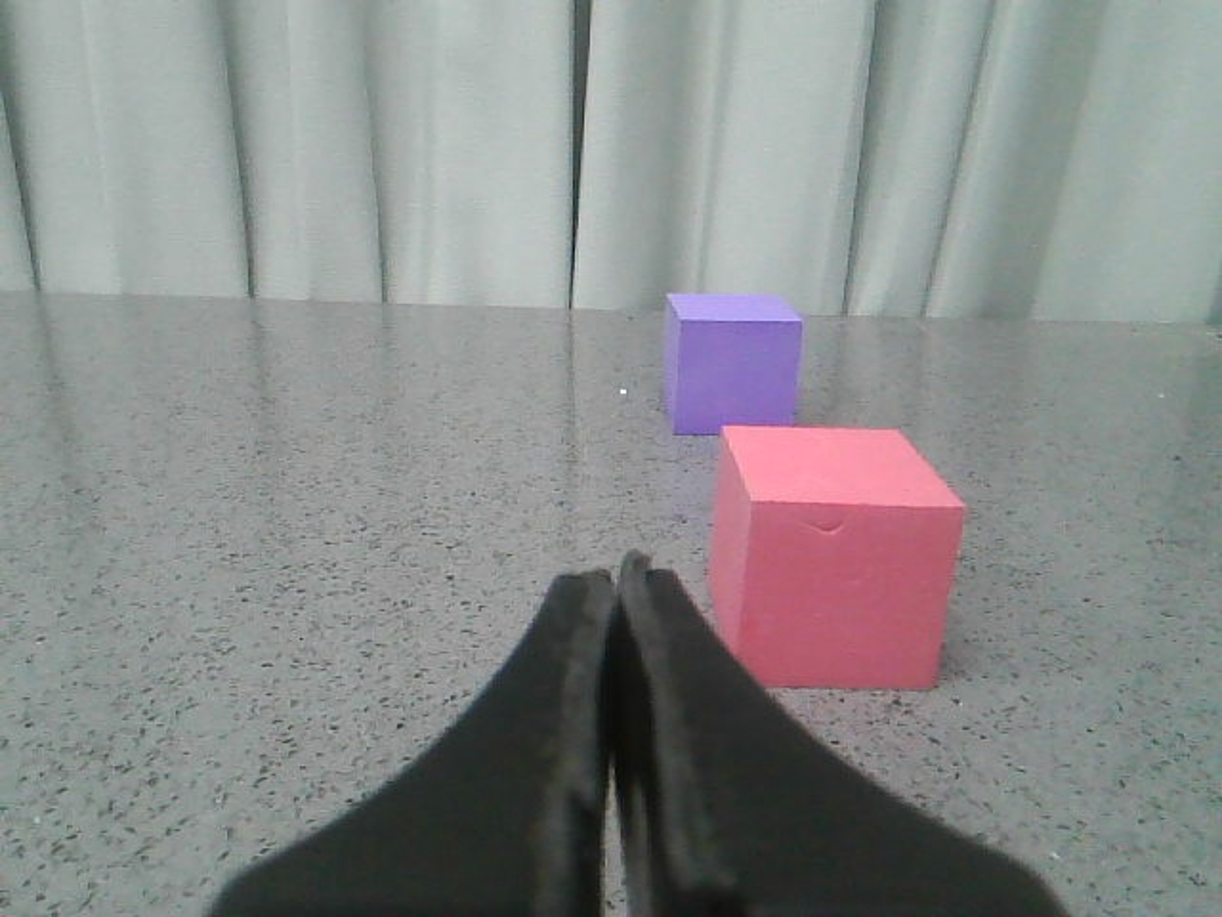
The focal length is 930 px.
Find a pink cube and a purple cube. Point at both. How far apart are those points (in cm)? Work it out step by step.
Pink cube: at (837, 526), depth: about 25.7 cm
Purple cube: at (732, 344), depth: about 45.4 cm
Offset across the image: about 6.5 cm
Depth offset = 45.4 - 25.7 = 19.7 cm
Distance = sqrt(offset across the image^2 + depth offset^2) = sqrt(6.5^2 + 19.7^2) = 20.7 cm
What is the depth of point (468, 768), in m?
0.07
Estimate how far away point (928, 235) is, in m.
0.72
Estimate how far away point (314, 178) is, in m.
0.68
